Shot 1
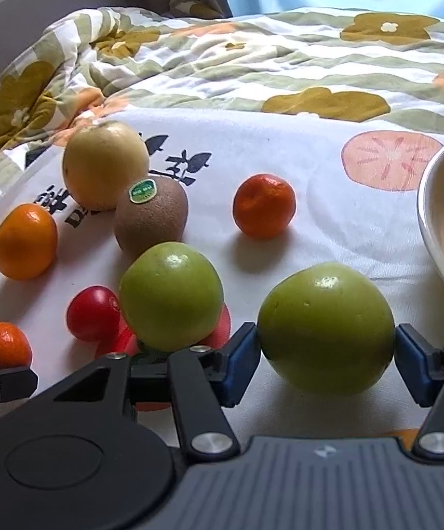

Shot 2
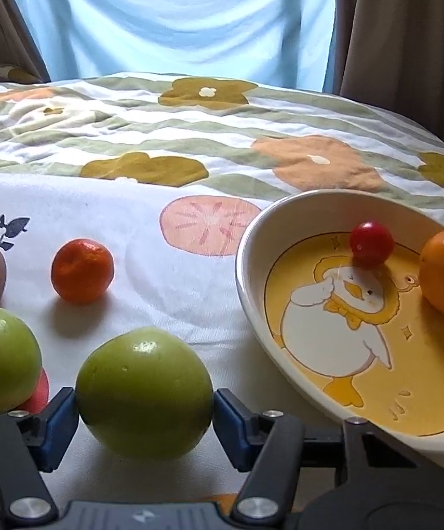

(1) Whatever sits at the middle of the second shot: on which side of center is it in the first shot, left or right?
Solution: Right.
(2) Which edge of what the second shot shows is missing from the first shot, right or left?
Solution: Right.
